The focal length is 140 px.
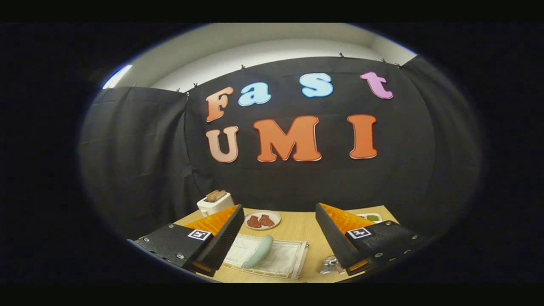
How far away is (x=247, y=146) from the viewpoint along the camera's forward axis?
0.76 m

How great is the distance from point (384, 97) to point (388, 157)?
0.37 m

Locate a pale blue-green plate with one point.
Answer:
(258, 251)

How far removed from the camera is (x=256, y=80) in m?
0.69

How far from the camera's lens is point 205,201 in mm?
646

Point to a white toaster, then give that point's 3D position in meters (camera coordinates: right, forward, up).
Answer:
[216, 205], at (-0.284, 0.591, -0.261)

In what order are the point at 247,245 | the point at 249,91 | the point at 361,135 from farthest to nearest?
the point at 249,91, the point at 361,135, the point at 247,245

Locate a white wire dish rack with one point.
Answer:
(282, 259)

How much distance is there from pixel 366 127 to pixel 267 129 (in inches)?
19.90

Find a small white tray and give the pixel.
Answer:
(370, 218)

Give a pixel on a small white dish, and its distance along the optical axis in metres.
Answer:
[262,220], 0.663 metres

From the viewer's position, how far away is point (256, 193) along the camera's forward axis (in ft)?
2.58

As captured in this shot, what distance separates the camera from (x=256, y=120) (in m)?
0.72

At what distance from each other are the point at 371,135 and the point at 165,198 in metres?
1.40

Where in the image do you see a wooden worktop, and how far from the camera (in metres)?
(312, 242), 0.475 metres

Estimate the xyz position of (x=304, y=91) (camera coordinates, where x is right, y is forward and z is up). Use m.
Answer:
(0.143, 0.628, 0.397)

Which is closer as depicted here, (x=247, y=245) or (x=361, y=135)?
(x=247, y=245)

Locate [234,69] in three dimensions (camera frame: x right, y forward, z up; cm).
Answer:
(-29.7, 76.6, 72.4)

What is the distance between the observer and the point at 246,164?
30.58 inches

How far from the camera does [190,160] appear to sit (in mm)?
935

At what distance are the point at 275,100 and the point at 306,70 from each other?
273 mm

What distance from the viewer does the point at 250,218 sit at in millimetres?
676

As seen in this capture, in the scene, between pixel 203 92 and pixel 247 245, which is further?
pixel 203 92
